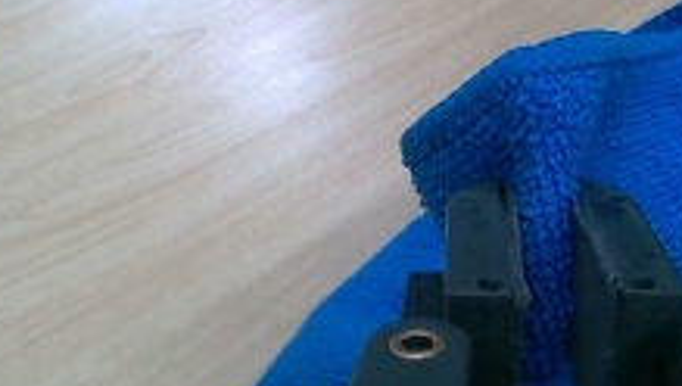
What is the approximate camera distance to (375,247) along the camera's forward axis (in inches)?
8.34

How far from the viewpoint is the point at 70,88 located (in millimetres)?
279

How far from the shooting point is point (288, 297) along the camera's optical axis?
0.20m

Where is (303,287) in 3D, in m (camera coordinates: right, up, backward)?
(-0.010, -0.028, -0.204)

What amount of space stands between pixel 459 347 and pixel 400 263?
13.4cm

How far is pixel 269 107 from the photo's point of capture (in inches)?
10.34

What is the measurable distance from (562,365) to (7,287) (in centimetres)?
17.6

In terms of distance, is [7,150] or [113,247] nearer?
[113,247]

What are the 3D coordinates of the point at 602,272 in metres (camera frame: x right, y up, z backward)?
(0.031, -0.009, -0.075)

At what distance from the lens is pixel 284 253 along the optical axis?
0.21 m

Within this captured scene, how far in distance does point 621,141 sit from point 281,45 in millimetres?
198

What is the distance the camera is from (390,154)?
24.1 centimetres

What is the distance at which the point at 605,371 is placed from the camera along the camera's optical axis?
0.232ft

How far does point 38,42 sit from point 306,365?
0.656 feet

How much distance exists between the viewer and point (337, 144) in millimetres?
246

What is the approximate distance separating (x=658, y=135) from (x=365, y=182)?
12.1 centimetres

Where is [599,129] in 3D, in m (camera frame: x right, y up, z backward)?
(0.043, 0.011, -0.107)

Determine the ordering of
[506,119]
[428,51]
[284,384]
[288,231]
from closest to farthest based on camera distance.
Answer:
[506,119] → [284,384] → [288,231] → [428,51]

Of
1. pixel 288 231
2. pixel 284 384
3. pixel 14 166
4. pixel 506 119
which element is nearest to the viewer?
pixel 506 119

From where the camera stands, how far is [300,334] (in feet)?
0.61

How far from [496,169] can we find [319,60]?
0.620ft

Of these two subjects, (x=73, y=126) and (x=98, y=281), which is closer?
(x=98, y=281)
